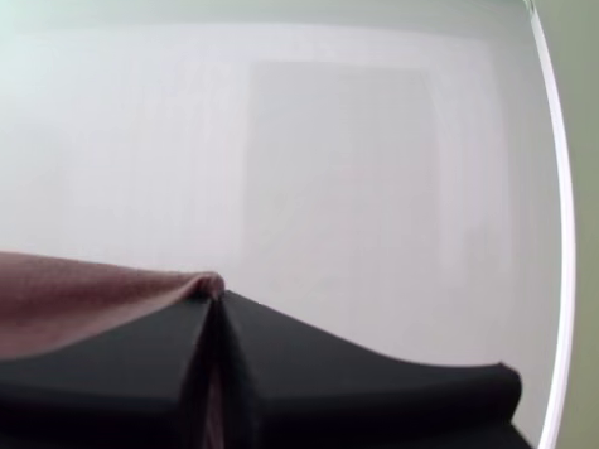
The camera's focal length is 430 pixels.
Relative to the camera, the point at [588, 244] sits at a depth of 76 centimeters.
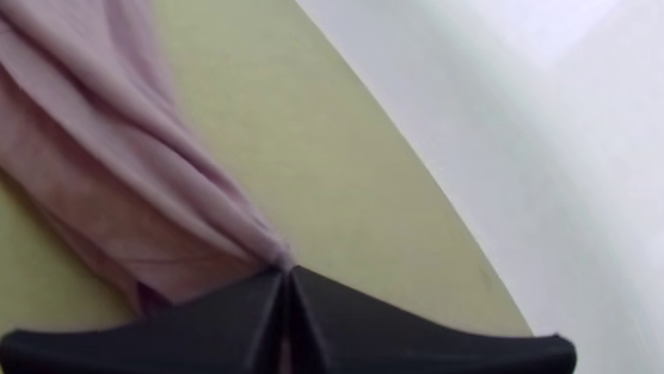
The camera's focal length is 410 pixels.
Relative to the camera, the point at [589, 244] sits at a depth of 49 centimeters.
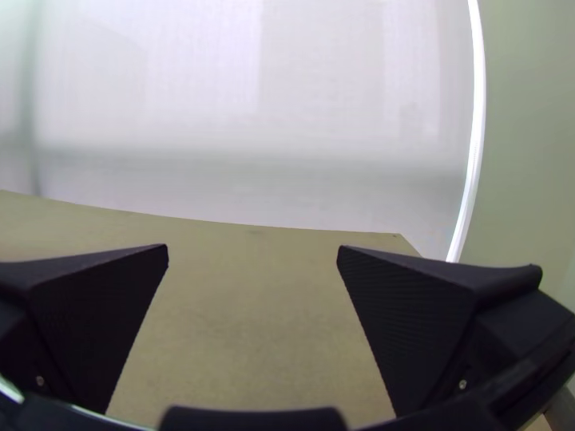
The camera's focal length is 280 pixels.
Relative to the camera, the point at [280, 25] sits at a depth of 51 centimeters.
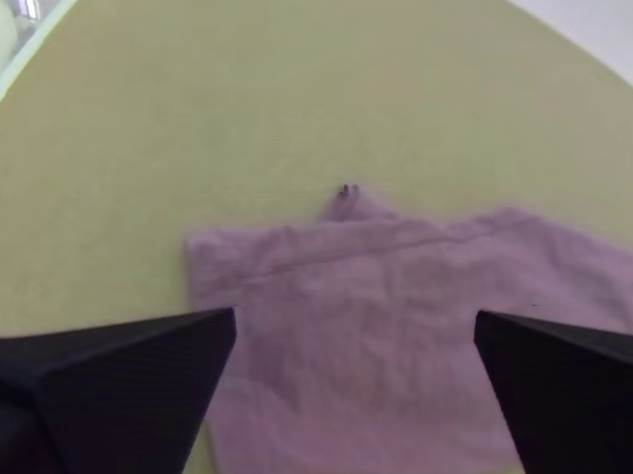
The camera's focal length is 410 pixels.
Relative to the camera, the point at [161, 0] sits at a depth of 27 centimeters.
